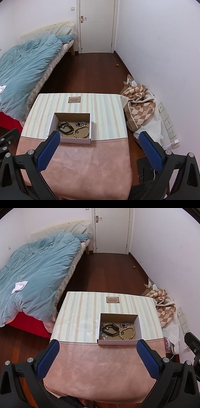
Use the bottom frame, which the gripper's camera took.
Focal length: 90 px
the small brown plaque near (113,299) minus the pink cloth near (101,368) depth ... 220 millimetres
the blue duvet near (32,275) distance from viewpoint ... 455 millimetres
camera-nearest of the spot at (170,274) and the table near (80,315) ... the table near (80,315)
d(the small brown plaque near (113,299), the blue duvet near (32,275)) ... 529 millimetres
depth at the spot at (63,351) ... 364 millimetres
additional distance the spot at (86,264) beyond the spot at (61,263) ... 1095 millimetres
